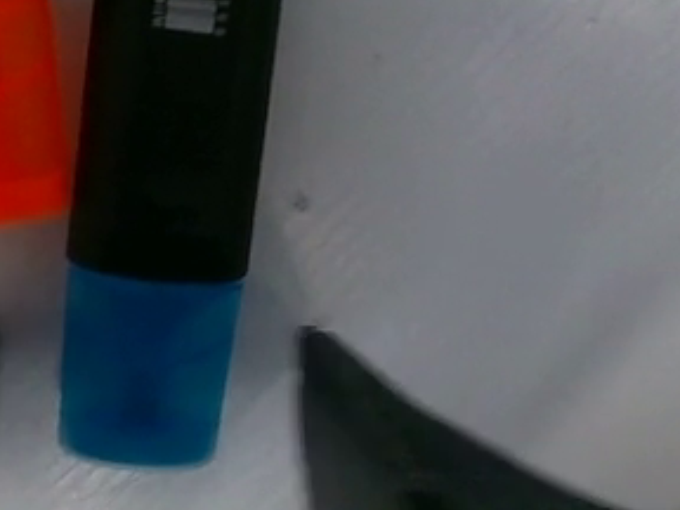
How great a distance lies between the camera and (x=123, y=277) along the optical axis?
5.15 inches

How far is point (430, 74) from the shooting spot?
0.148 meters

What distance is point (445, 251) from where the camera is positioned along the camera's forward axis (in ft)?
0.522

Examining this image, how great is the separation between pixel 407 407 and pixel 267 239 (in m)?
0.049

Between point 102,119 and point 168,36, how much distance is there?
15mm

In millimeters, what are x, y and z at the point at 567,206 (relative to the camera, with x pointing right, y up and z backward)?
(37, 8, -162)

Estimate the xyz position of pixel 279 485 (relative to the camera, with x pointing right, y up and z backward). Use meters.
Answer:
(-0.011, -0.041, -0.167)

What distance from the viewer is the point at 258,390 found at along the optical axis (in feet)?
0.522

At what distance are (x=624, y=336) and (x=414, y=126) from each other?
56 millimetres

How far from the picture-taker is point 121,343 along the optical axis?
13.5cm

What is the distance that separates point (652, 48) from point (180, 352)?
0.088 m

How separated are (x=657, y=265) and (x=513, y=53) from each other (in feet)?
0.155

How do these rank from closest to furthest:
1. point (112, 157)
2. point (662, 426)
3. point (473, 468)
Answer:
1. point (473, 468)
2. point (112, 157)
3. point (662, 426)

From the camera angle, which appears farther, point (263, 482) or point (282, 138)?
point (263, 482)

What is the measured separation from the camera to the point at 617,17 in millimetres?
153

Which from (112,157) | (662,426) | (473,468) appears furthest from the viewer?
(662,426)

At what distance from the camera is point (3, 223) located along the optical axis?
0.125 m

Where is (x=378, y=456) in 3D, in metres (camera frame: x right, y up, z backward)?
(0.003, -0.020, -0.093)

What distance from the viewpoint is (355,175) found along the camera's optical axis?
0.150 meters

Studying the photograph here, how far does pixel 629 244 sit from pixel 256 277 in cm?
6.4

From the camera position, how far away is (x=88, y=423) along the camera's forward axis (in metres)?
0.140

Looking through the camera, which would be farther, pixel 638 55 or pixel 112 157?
pixel 638 55

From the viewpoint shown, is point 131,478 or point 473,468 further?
point 131,478
